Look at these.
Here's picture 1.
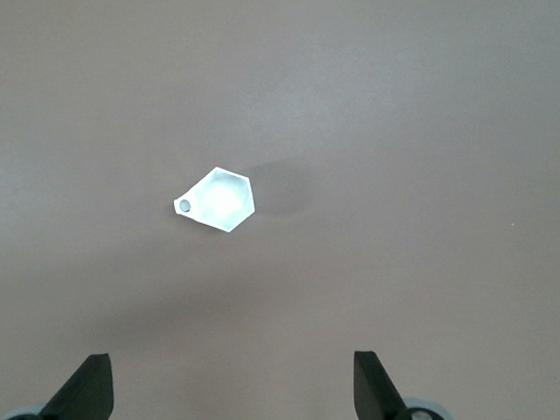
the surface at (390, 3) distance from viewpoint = 24 inches
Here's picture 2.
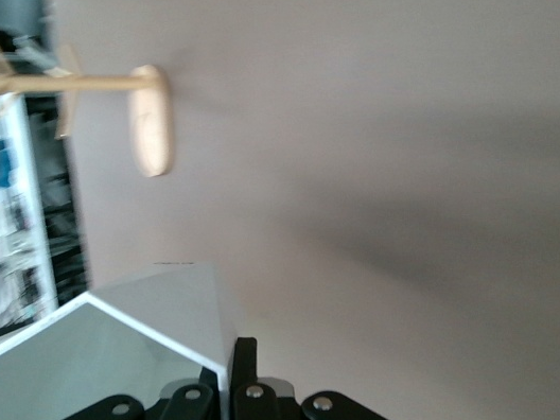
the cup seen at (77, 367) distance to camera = 6 inches
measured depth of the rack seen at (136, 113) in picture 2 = 34 inches
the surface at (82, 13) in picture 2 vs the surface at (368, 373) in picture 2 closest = The surface at (368, 373) in picture 2
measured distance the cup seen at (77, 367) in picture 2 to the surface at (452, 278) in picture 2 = 13 inches
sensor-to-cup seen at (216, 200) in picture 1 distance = 24 inches
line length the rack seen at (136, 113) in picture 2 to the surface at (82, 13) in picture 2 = 16 inches
